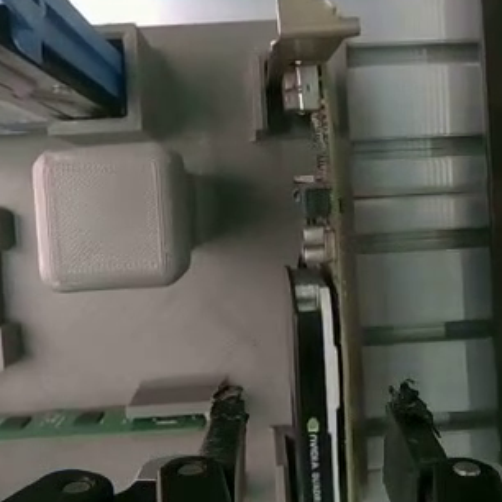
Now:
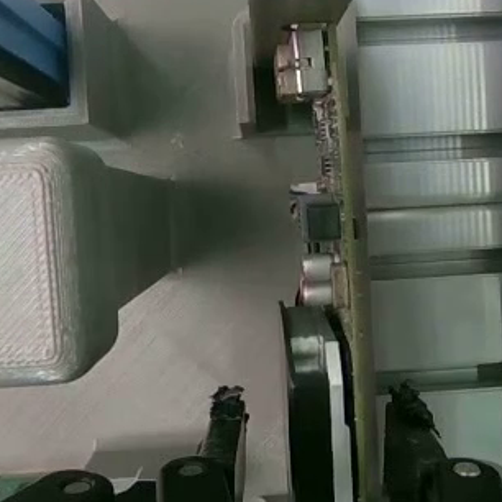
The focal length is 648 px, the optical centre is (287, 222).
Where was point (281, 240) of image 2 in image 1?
[286, 218]
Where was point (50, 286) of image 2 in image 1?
[160, 227]
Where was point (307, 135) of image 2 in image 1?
[306, 138]
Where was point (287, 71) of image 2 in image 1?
[292, 92]
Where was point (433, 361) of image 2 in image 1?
[409, 320]
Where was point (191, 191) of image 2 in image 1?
[214, 182]
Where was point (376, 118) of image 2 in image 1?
[362, 125]
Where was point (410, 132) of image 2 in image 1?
[390, 135]
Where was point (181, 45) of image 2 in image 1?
[206, 66]
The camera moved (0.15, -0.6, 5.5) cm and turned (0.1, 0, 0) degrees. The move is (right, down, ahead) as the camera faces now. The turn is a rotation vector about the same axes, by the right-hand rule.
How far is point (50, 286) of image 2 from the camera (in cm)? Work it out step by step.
Match in image 1: (160, 227)
Lens distortion: small
Without the rotation = (160, 227) rotated by (-0.1, 0, 0) degrees = (160, 228)
Parallax in x = 160 - 50 = 110 px
Pixels from centre = 160 - 287 = -127 px
Depth = (focal length * move right - pixels from centre * move ahead) / parallax = (648 * 0.15 - (-127) * 5.5) / 110 = (97.2 - (-698.5)) / 110 = 795.7 / 110 = 7.2 cm
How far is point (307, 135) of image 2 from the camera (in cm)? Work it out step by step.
Match in image 1: (306, 138)
Lens distortion: small
Without the rotation = (306, 138) rotated by (-0.1, 0, 0) degrees = (306, 139)
Parallax in y = 139 - 135 = 4 px, too small to triangulate
Depth ≈ 21.3 cm
